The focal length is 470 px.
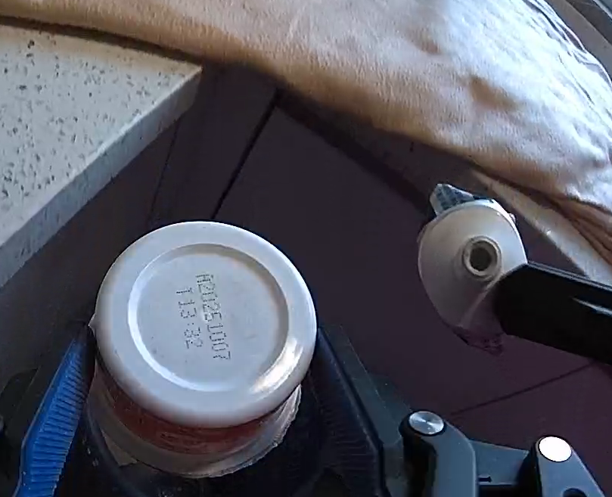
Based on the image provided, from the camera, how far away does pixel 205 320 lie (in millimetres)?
108

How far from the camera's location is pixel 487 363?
0.438m

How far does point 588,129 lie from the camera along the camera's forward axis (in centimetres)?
34.8

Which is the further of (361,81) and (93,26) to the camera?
(361,81)

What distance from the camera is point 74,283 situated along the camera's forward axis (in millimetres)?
328

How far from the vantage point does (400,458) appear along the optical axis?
0.243 ft

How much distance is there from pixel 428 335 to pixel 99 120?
37.0 centimetres

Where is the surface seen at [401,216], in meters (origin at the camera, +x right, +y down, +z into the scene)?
(0.075, -0.024, 0.359)

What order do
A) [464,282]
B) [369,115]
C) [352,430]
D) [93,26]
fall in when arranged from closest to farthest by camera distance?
[352,430] < [464,282] < [93,26] < [369,115]

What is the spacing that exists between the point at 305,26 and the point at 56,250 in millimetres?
194

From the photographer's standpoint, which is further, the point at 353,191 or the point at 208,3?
the point at 353,191

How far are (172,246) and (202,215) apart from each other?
365 mm

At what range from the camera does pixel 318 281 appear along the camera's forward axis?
0.465 metres

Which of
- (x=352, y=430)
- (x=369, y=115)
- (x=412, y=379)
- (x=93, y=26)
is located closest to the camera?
(x=352, y=430)

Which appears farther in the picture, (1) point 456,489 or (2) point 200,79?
(2) point 200,79

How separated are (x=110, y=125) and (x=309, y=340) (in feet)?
0.425

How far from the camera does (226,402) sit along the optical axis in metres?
0.098

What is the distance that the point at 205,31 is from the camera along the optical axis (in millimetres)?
208

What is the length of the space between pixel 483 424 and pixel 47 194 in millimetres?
540

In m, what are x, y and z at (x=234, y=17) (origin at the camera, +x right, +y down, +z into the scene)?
(-0.033, -0.121, 0.221)

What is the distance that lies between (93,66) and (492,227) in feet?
0.596

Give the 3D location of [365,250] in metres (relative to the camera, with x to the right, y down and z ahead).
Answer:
(0.052, 0.002, 0.406)

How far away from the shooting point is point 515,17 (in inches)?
16.69
